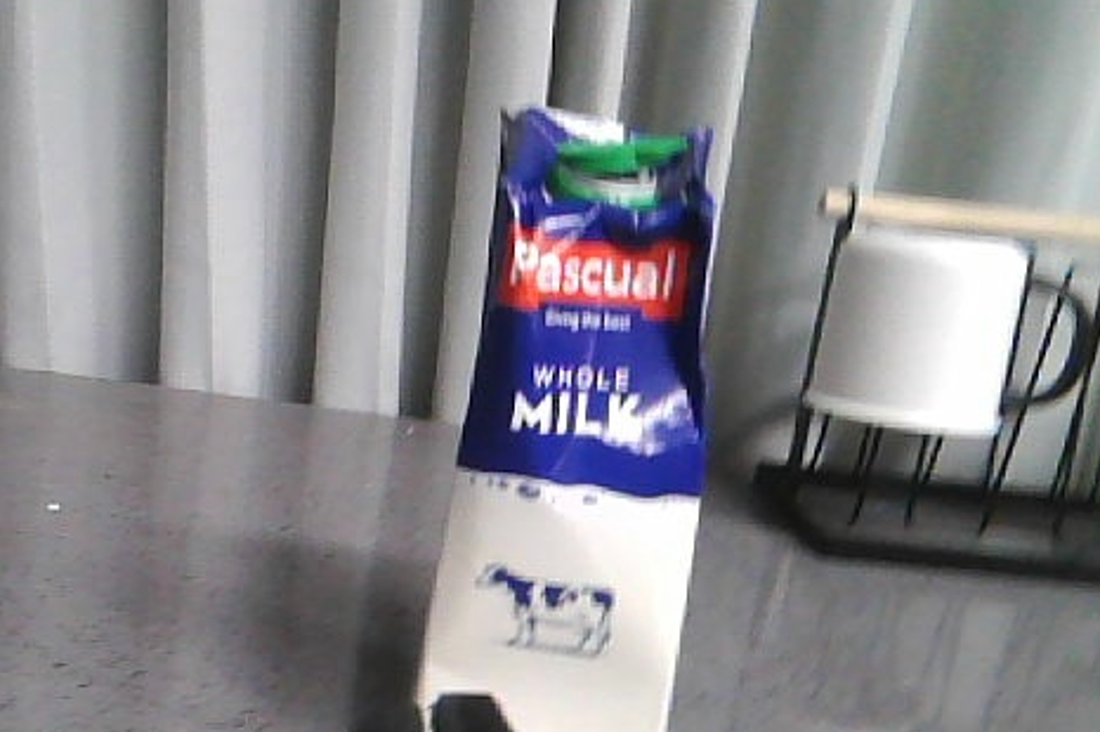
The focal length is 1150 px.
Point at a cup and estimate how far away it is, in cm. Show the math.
Position in the image: (926, 305)
Opposite edges: (941, 432), (958, 237)
Apparent span = sqrt((958 - 941)^2 + (432 - 237)^2) = 196 px
Physical span ≈ 9.3 cm
Depth = focal length * physical span / apparent span = 1150 * 9.3 / 196 = 54.6 cm
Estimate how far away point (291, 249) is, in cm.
80.1
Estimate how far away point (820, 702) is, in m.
0.447
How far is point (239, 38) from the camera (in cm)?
74.7
